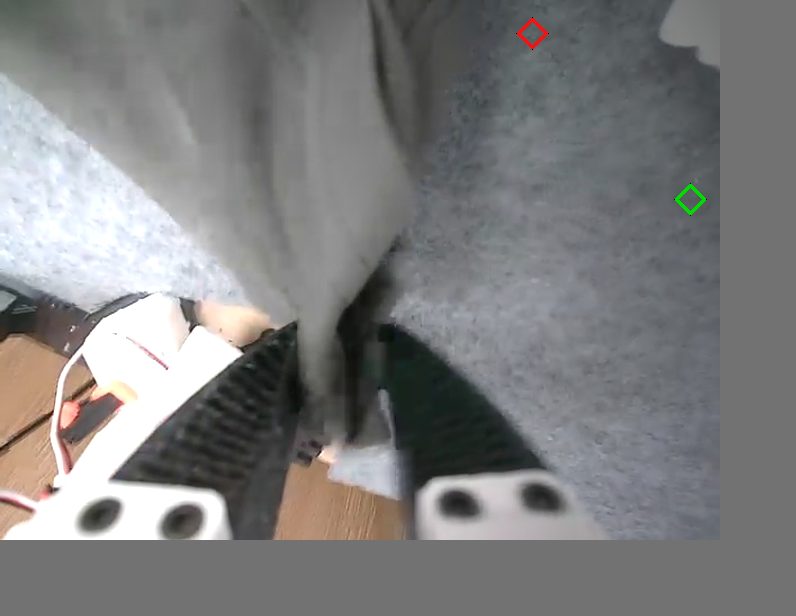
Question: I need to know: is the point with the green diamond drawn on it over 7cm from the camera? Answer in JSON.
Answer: {"answer": true}

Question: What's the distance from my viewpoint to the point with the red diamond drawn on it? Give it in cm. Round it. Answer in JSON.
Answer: {"answer_cm": 14}

